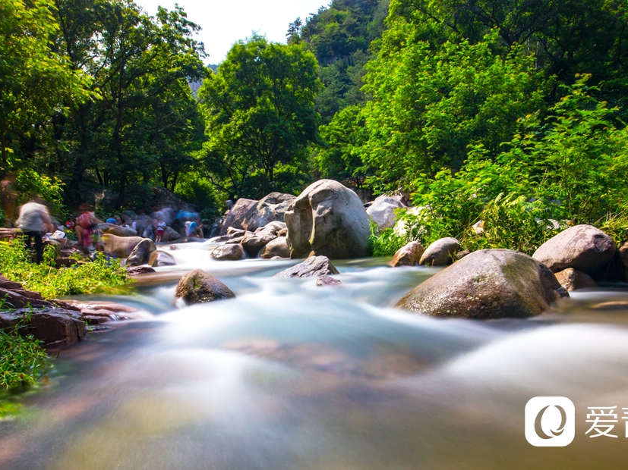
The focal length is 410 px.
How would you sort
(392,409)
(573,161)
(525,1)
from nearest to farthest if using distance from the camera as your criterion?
(392,409), (573,161), (525,1)

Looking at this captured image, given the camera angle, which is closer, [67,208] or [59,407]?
[59,407]

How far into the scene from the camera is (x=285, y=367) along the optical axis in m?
3.42

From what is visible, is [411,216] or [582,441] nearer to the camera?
[582,441]

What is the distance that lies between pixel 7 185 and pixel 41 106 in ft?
9.01

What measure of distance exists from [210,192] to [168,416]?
103 ft

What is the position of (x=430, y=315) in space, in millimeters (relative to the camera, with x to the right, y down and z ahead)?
(1335, 926, 4572)

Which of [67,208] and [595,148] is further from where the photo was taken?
[67,208]

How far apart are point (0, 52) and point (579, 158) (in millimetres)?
14033

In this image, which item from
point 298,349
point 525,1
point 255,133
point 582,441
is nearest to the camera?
point 582,441

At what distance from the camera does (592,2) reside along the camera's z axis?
745 inches

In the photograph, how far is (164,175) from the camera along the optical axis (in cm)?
2999

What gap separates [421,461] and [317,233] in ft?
29.6

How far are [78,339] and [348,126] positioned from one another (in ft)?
96.1

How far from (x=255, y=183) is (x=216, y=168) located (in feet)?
9.90

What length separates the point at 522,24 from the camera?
2060 cm

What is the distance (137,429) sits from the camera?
8.27ft

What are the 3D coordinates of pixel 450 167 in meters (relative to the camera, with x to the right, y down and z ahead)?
(5.34, -2.65, 15.50)

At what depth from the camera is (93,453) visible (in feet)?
7.51

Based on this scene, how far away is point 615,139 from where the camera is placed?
7.66m

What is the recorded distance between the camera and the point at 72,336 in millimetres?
4186

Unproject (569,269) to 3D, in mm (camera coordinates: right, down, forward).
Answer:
(3764, 508, 5753)

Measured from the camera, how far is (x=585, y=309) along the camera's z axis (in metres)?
4.64
